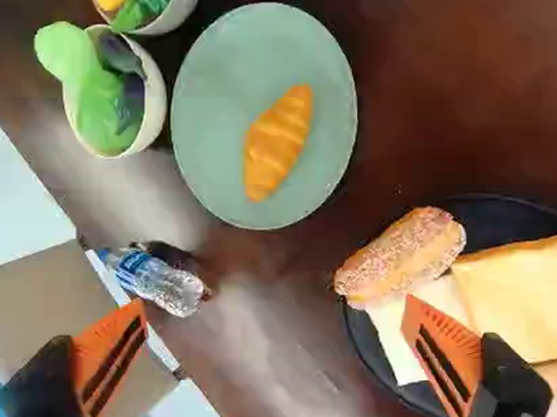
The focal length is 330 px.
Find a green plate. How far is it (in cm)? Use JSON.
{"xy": [212, 105], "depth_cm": 42.4}
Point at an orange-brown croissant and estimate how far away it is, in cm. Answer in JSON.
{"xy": [277, 143], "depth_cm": 36.0}
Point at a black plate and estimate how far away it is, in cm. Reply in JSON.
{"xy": [366, 359], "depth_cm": 39.6}
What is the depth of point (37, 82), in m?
0.568
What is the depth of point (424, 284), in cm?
31.1
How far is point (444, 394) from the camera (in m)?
0.140
